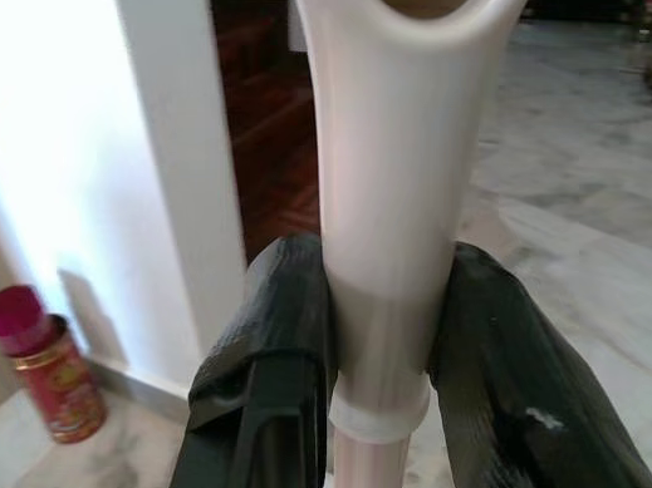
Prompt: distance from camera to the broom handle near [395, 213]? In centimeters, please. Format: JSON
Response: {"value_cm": 6.9}

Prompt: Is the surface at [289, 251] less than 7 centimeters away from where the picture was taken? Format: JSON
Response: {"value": false}

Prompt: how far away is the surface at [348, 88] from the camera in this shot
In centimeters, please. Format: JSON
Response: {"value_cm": 6.1}

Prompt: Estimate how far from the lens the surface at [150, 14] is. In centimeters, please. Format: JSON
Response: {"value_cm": 55.3}

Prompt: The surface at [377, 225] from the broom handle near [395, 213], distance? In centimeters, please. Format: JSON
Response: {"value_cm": 0.3}

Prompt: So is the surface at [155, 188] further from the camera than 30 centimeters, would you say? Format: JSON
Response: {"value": true}

